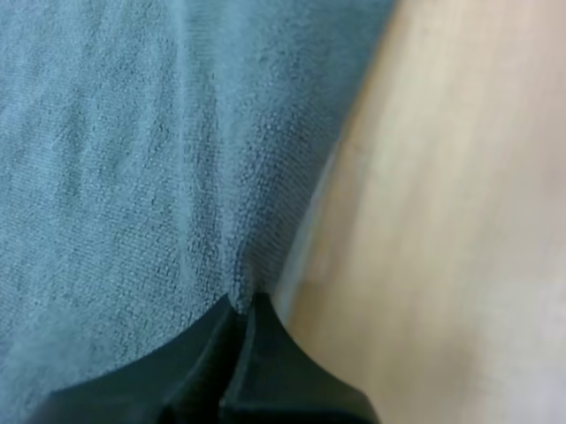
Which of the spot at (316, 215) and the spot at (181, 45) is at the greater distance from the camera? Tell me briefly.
the spot at (181, 45)
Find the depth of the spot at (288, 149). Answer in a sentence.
That's 12.9 centimeters.
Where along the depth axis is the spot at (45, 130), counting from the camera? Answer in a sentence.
That's 18.1 centimeters.
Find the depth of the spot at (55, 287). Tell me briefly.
Around 15.9 centimeters.
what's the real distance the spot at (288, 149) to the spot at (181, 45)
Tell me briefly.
Looks like 8.6 centimeters.
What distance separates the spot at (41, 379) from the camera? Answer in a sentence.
The depth is 14.9 centimeters.
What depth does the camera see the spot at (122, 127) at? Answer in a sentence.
I'd say 16.9 centimeters.
